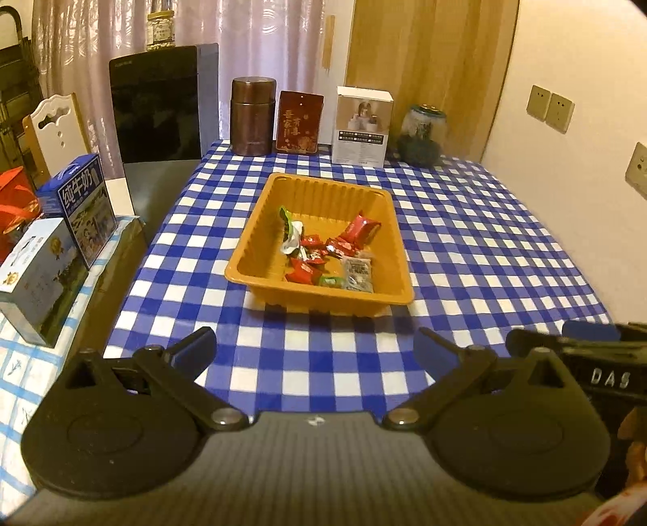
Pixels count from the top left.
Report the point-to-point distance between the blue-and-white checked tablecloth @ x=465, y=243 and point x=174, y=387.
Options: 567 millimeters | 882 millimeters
567 millimeters
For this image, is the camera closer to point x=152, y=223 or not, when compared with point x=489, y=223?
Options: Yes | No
No
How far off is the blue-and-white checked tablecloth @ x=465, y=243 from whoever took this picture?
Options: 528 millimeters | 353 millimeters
528 millimeters
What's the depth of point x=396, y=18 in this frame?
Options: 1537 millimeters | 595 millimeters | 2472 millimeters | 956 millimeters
595 millimeters
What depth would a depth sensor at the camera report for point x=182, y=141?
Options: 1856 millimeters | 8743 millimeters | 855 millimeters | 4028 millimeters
855 millimeters
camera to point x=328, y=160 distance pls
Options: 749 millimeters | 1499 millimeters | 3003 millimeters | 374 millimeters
749 millimeters
